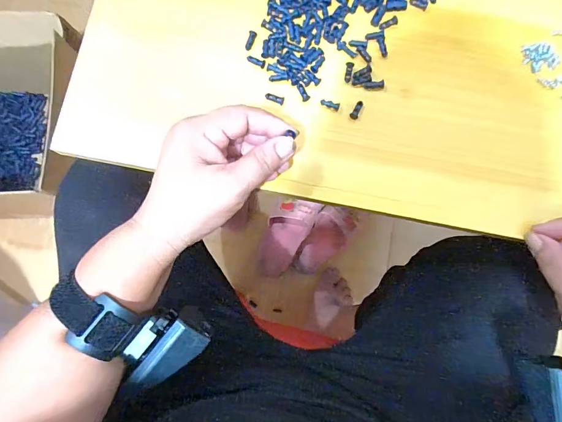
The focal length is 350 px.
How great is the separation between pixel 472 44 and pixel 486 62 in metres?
0.021

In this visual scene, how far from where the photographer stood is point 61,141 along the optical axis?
0.981ft

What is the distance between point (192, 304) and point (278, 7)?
286mm

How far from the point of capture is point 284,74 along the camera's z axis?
0.997ft

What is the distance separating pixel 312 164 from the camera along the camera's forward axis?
296mm

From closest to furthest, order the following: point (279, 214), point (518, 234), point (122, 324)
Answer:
point (122, 324) → point (518, 234) → point (279, 214)

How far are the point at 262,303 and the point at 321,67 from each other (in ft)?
1.812

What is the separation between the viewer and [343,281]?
29.45 inches

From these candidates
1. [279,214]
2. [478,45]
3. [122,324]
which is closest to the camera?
[122,324]

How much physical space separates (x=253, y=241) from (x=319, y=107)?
1.595 feet

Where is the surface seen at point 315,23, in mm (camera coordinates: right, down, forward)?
(31, -167, 315)

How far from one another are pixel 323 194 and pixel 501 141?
0.521 feet

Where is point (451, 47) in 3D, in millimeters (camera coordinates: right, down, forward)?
(154, -147, 319)

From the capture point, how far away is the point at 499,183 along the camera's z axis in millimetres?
298

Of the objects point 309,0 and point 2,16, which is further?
point 2,16

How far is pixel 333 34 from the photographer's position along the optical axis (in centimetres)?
31.4

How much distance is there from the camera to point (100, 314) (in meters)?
0.217

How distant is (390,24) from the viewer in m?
0.316

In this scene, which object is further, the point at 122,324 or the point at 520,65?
the point at 520,65

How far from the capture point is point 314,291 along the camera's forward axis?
740 mm

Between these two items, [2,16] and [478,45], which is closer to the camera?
[478,45]

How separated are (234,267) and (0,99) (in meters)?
0.617

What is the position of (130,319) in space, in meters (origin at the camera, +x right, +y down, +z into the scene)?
(-0.098, 0.071, 0.230)
